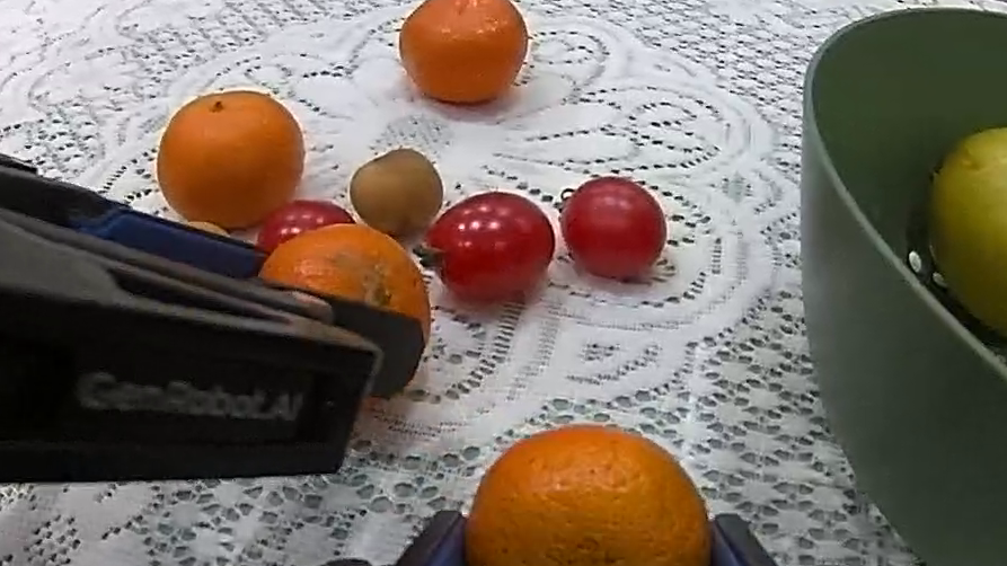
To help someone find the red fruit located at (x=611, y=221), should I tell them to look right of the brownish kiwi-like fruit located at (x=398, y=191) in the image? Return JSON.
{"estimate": "yes"}
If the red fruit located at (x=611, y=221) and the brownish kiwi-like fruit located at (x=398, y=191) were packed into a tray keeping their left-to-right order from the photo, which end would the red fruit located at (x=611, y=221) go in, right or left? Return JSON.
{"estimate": "right"}
